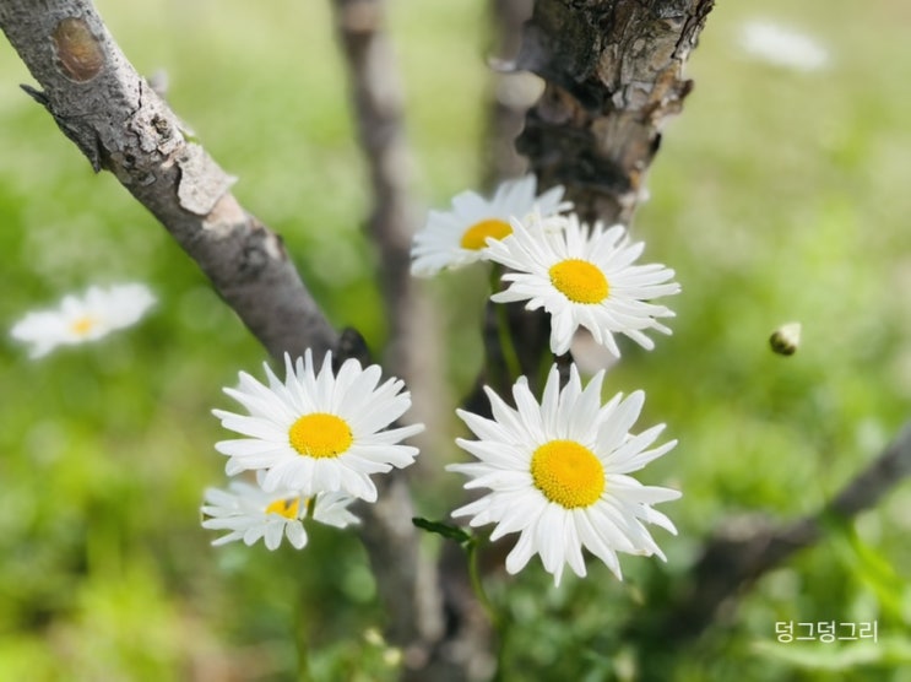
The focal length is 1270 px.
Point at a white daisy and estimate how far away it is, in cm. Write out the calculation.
Location: (564, 476)
Edge pixels: (459, 412), (674, 532)
Apparent span = √((674 - 459)² + (532 - 412)²) = 246 px
True span ≈ 5.7 cm
Distance from the camera = focal length × true span / apparent span = 1270 × 5.7 / 246 = 29.4 cm
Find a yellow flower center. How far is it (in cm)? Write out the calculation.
Location: (568, 474)
Edge pixels: (535, 453), (600, 494)
Apparent span = √((600 - 535)² + (494 - 453)²) = 77 px
True span ≈ 1.8 cm
Distance from the camera = focal length × true span / apparent span = 1270 × 1.8 / 77 = 29.7 cm
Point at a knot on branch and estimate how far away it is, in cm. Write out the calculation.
Location: (77, 49)
Edge pixels: (65, 19), (90, 80)
Apparent span = √((90 - 65)² + (80 - 19)²) = 66 px
True span ≈ 1.5 cm
Distance from the camera = focal length × true span / apparent span = 1270 × 1.5 / 66 = 28.9 cm
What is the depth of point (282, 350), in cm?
35.6
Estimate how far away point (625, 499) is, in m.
0.293
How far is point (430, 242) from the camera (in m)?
0.349
